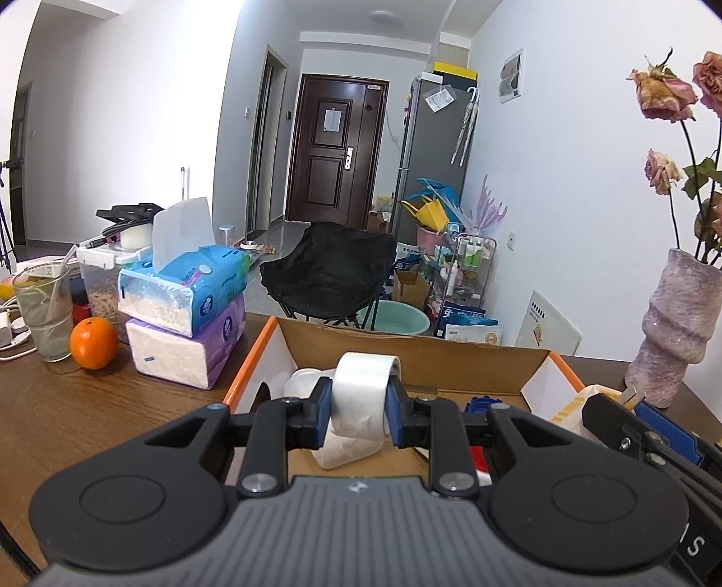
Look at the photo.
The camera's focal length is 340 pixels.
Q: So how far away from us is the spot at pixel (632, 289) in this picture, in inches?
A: The spot at pixel (632, 289) sits about 28.9 inches away.
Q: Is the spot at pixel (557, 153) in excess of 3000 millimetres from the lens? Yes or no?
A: no
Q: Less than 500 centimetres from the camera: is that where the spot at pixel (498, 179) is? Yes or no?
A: yes
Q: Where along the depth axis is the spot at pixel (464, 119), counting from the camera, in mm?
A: About 2442 millimetres from the camera.
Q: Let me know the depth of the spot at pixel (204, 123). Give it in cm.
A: Roughly 209.4 centimetres from the viewpoint.
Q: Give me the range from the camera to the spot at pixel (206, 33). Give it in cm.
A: Its depth is about 178.1 centimetres.
